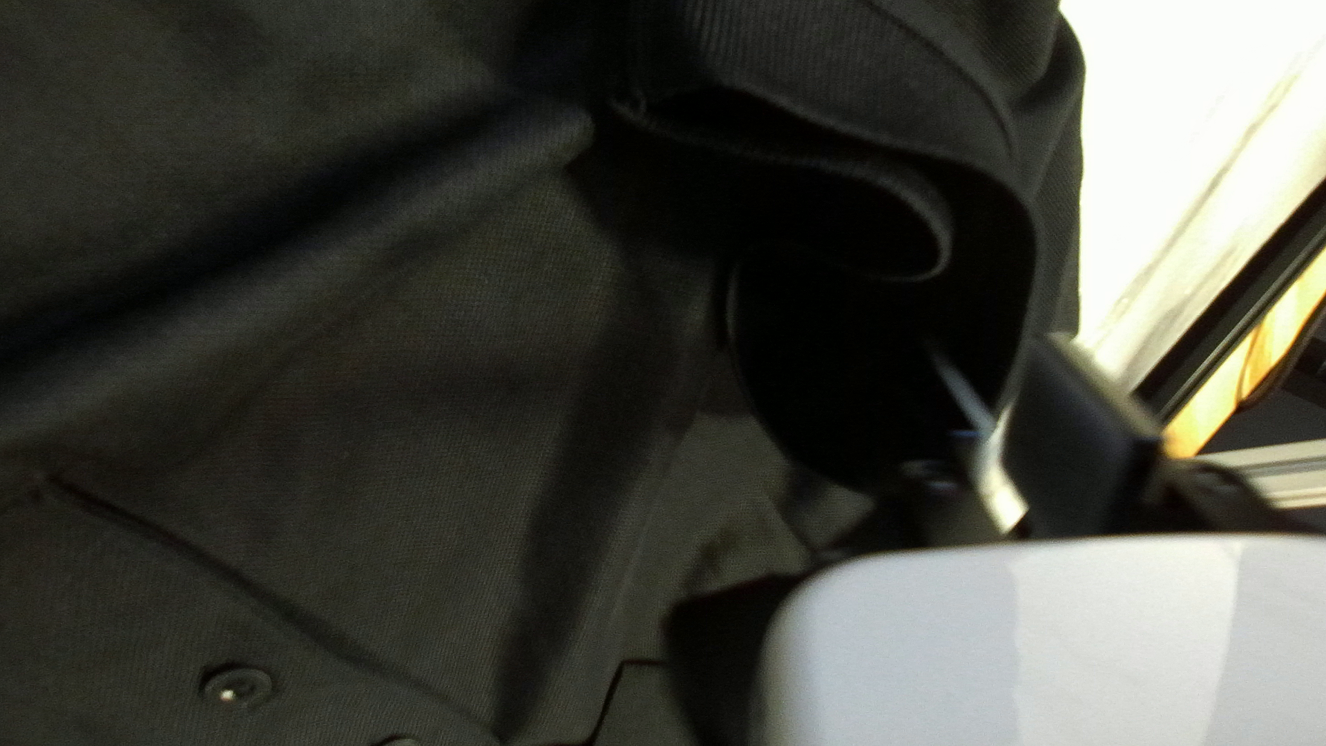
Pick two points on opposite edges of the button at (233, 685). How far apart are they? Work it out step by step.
True size ≈ 1.3 cm
Endpoints: (203, 682), (272, 691)
Size in pixels = √((272 - 203)² + (691 - 682)²) = 70 px
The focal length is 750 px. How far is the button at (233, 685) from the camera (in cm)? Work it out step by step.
Depth = focal length × true size / size in pixels = 750 × 1.3 / 70 = 13.9 cm
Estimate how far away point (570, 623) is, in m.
0.182
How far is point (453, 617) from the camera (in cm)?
16.8
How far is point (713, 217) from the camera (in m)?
0.152
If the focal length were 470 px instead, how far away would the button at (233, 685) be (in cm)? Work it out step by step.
Depth = focal length × true size / size in pixels = 470 × 1.3 / 70 = 8.7 cm
